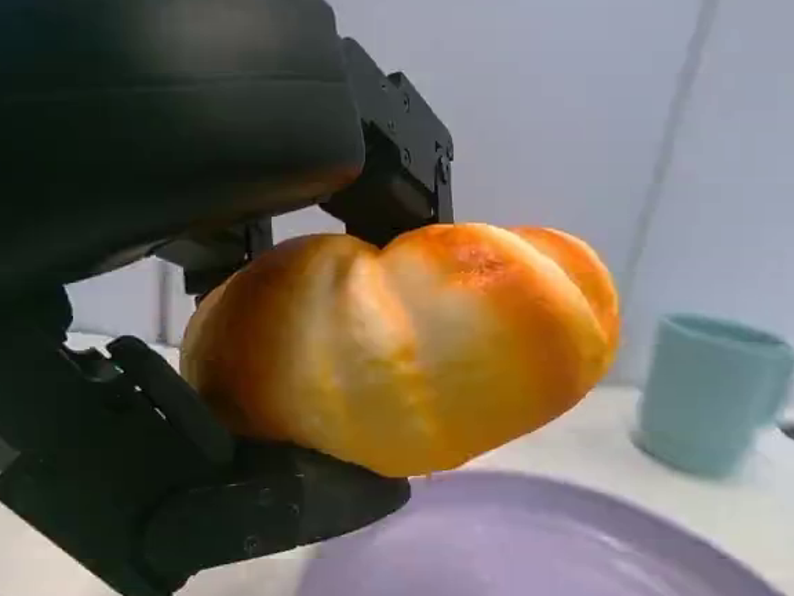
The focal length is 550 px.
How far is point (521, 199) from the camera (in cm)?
44.1
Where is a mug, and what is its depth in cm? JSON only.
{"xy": [710, 391], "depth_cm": 34.7}
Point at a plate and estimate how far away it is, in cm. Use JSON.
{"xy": [545, 580], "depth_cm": 24.8}
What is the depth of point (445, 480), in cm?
28.9
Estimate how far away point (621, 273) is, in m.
0.466
